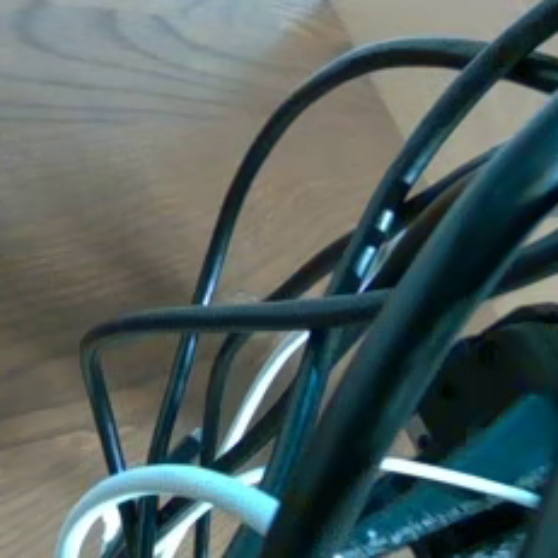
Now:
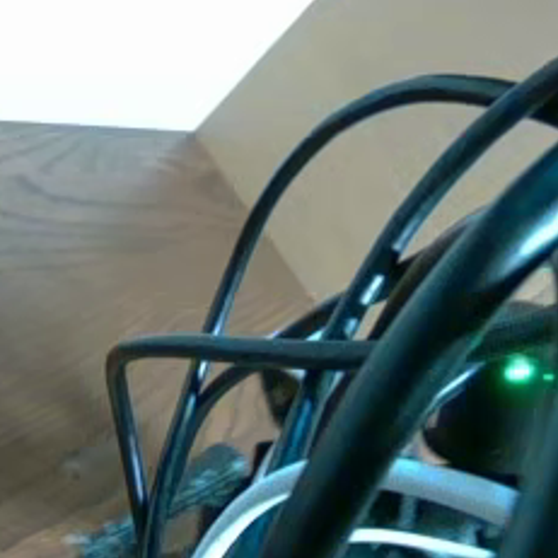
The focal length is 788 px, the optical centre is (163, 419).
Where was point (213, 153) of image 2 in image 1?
[346, 23]
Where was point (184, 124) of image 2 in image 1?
out of view
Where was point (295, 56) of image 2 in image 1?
out of view
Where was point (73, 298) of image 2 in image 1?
[203, 151]
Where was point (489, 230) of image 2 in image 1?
on the gripper
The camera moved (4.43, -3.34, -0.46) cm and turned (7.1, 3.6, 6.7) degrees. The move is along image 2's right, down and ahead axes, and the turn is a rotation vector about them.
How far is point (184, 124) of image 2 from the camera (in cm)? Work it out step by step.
Same point in image 1: out of view, so can't triangulate
Depth ≈ 95.4 cm
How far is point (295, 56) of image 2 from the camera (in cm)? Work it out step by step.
Same point in image 1: out of view, so can't triangulate
Depth ≈ 90.1 cm
